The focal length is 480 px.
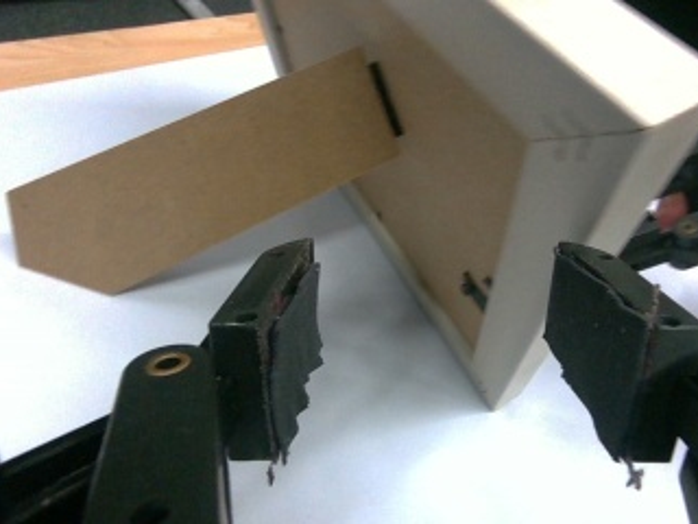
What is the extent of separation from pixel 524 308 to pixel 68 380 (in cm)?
19.3

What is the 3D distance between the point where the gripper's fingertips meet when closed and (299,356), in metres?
0.038

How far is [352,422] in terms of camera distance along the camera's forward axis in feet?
0.732

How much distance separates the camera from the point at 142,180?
0.212 metres

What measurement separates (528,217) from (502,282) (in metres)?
0.042

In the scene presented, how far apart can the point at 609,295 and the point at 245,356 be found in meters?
0.060

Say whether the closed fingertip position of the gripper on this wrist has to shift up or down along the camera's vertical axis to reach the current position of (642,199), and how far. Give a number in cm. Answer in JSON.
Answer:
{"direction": "up", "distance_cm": 2.1}

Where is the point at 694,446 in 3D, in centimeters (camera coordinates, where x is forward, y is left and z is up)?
(6.6, -5.2, -2.8)

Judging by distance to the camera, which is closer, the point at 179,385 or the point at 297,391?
the point at 179,385

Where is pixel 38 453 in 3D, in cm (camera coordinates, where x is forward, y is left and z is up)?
(6.5, 4.0, -2.5)

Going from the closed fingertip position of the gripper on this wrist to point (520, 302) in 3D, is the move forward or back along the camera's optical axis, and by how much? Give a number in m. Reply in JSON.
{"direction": "forward", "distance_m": 0.039}

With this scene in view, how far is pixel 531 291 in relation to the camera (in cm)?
14.0

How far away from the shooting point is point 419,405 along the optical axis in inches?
9.22

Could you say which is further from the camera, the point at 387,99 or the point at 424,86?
the point at 387,99

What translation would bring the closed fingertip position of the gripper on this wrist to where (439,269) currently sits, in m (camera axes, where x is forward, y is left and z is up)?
(0.108, -0.023, 0.004)

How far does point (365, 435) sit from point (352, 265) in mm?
101

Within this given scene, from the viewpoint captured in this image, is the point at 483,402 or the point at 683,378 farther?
the point at 483,402

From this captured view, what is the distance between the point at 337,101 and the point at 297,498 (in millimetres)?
160

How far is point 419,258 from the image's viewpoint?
0.243 meters

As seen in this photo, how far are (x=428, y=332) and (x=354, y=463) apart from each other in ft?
0.273

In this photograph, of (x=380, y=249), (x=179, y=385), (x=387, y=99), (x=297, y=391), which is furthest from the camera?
(x=380, y=249)

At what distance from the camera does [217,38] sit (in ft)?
1.488

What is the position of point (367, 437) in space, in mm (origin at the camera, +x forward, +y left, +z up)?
(220, -9, -82)

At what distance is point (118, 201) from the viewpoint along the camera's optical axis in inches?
8.65

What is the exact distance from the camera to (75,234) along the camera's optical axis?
9.18 inches

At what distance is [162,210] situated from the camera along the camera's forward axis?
21.6 cm

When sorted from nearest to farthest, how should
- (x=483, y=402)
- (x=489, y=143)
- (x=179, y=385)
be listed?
(x=179, y=385) → (x=489, y=143) → (x=483, y=402)
